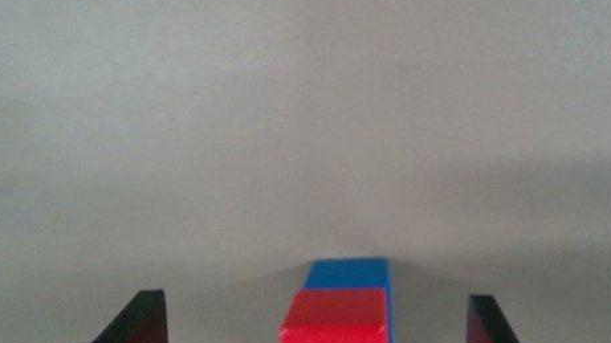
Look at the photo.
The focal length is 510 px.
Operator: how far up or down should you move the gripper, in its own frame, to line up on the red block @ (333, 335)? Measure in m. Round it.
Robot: Go 0.04 m down.
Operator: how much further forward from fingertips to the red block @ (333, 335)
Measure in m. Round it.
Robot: Close to 0.06 m.
